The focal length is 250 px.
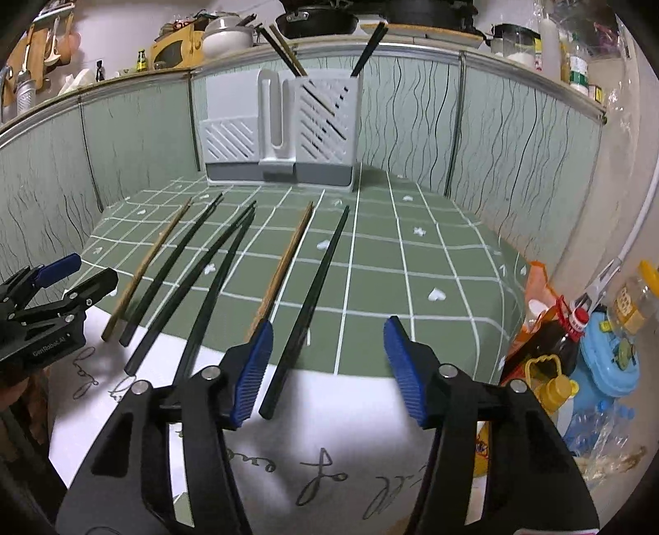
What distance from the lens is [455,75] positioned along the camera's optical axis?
0.419m

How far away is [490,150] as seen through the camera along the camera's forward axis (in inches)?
18.87

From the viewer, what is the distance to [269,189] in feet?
1.148

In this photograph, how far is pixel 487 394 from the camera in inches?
2.53

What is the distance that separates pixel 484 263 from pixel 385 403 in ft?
0.581

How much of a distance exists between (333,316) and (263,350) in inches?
3.06

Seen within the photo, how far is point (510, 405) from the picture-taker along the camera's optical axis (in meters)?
0.055

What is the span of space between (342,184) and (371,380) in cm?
27.6

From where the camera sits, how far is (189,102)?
717mm

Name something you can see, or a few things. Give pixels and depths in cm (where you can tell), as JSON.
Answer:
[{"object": "black chopstick", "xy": [313, 291], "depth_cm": 19.1}, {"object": "holder", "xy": [284, 131], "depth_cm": 31.3}, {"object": "blue container", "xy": [605, 361]}]

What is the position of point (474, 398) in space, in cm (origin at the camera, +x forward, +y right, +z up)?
(6.1, 4.6, -4.2)

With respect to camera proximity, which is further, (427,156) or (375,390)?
(427,156)

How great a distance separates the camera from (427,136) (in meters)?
0.543

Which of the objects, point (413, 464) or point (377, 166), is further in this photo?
point (377, 166)

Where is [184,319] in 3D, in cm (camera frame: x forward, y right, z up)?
(16.3, -10.5, -4.2)

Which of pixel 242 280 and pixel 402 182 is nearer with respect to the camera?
pixel 242 280

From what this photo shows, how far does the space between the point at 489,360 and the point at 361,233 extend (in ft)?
0.565

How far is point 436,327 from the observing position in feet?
0.534
